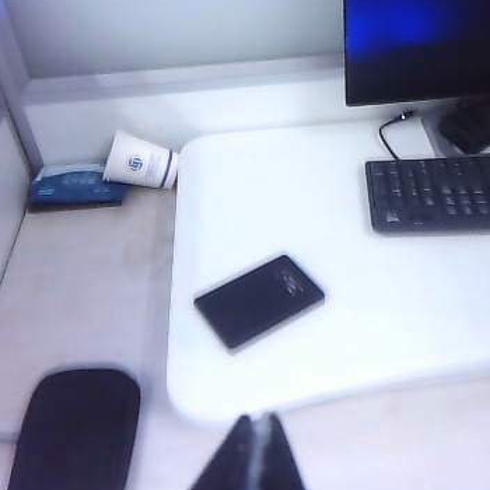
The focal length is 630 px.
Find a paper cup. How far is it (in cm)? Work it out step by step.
Pixel: (142, 160)
Endpoints: (108, 154), (175, 168)
Apparent size = √((175 − 108)² + (168 − 154)²) = 68 px
True size ≈ 9.2 cm
Depth = focal length × true size / apparent size = 630 × 9.2 / 68 = 85.2 cm
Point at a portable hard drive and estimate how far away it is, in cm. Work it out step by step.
Pixel: (259, 301)
Endpoints: (210, 326), (309, 277)
Apparent size = √((309 − 210)² + (326 − 277)²) = 110 px
True size ≈ 11.8 cm
Depth = focal length × true size / apparent size = 630 × 11.8 / 110 = 67.6 cm
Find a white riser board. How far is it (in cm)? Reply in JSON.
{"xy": [452, 321], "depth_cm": 66.2}
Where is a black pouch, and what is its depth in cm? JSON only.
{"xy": [74, 438], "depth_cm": 60.1}
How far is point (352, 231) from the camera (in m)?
0.774
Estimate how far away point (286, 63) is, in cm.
92.5
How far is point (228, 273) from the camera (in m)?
0.723
